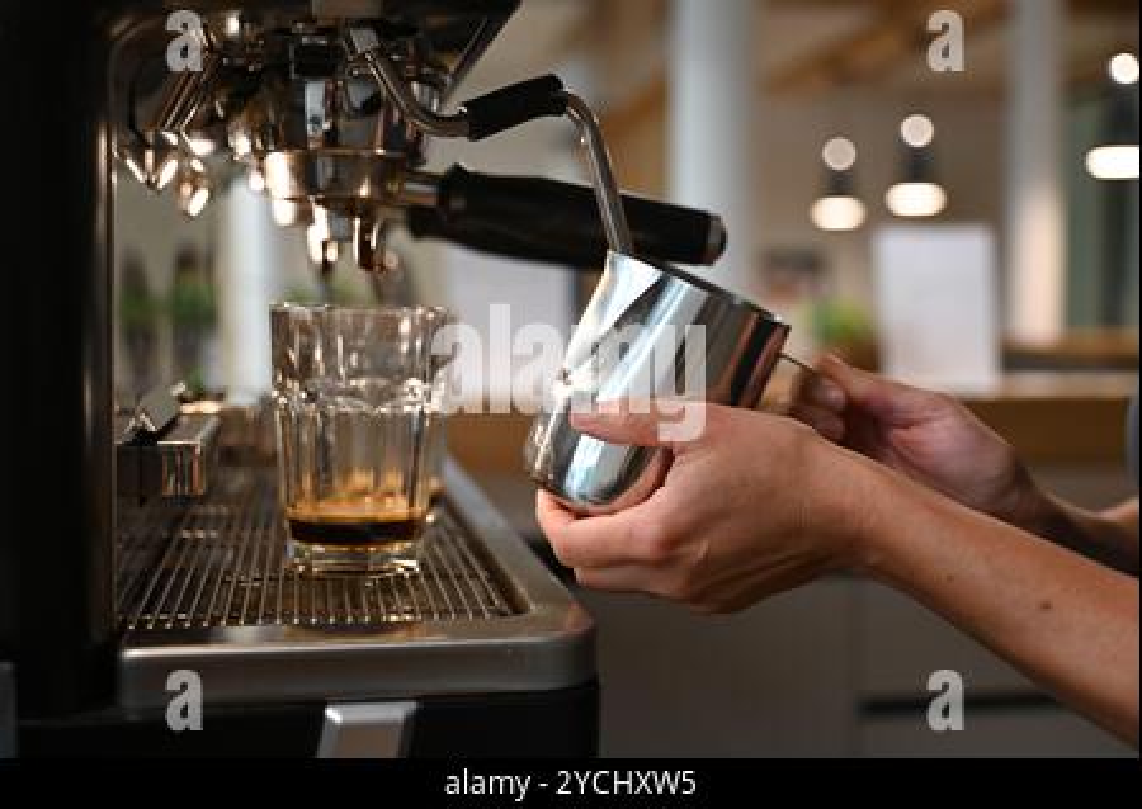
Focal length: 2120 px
Q: If I drew a straight line from the black portafilter handle at x=559, y=221 to the drip tray at x=336, y=622, how long would it be, in meters? Just the number.
A: 0.207
Q: How much farther from the camera is the black portafilter handle at x=559, y=221 than the drip tray at x=336, y=622, in meters? Just the number.
A: 0.133
Q: Estimate the camera's range to the drip tray grate at x=265, y=587. (in meters) Just the number.
A: 0.739
Q: What distance is the drinking glass at x=359, y=432 from the camera at, in meters? Just the number.
A: 0.763
